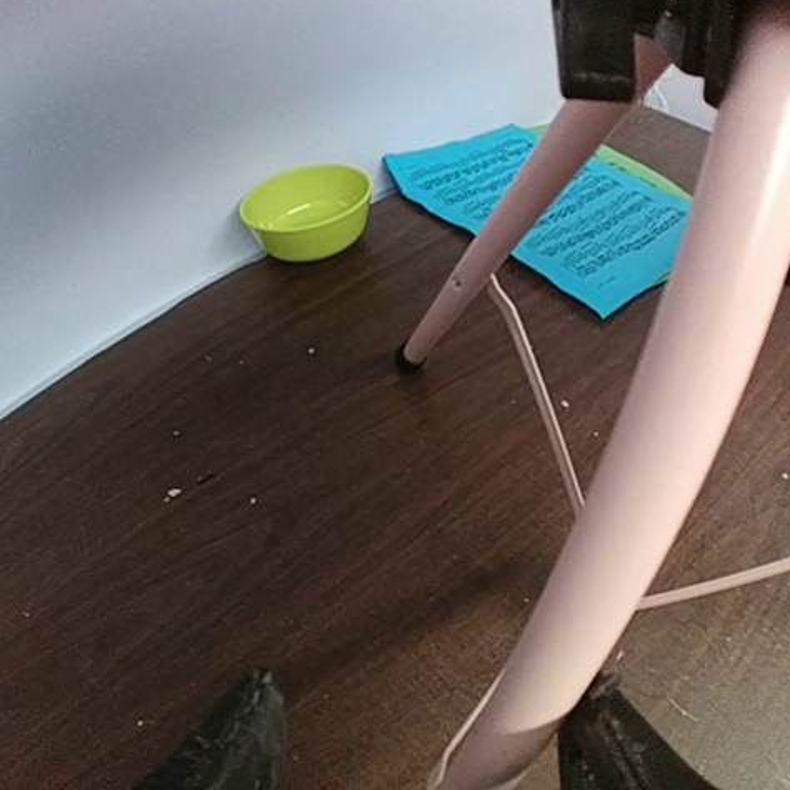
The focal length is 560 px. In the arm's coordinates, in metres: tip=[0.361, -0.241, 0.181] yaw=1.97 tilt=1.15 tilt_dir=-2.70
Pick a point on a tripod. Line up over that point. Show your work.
Tripod: at (779, 99)
Going straight down, the gripper lands at: (450, 769)
Offset right in the image ≈ 0.051 m
Offset up in the image ≈ 0.040 m
Image right, in the arm's axes = (cos(yaw), sin(yaw)) = (cos(1.97), sin(1.97)) = (-0.389, 0.921)
Image up, in the arm's axes = (-sin(yaw), cos(yaw)) = (-0.921, -0.389)
Move = offset right · image right + offset up · image up = 0.051 · (-0.389, 0.921) + 0.040 · (-0.921, -0.389) = (-0.057, 0.031) m
Target = tip + move = (0.361, -0.241) + (-0.057, 0.031) = (0.304, -0.210) m
Distance to move = √((-0.057)² + 0.031²) = 0.065 m
Lined up to begin with (within 0.02 m)? 0.065 ≥ 0.02, so no
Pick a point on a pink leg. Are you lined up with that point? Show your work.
Pink leg: at (764, 152)
Going straight down, the gripper lands at: (450, 769)
Offset right in the image ≈ 0.046 m
Offset up in the image ≈ 0.035 m
Image right, in the arm's axes = (cos(yaw), sin(yaw)) = (cos(1.97), sin(1.97)) = (-0.389, 0.921)
Image up, in the arm's axes = (-sin(yaw), cos(yaw)) = (-0.921, -0.389)
Move = offset right · image right + offset up · image up = 0.046 · (-0.389, 0.921) + 0.035 · (-0.921, -0.389) = (-0.050, 0.029) m
Target = tip + move = (0.361, -0.241) + (-0.050, 0.029) = (0.311, -0.212) m
Distance to move = √((-0.050)² + 0.029²) = 0.058 m
Lined up (within 0.02 m)? 0.058 ≥ 0.02, so no
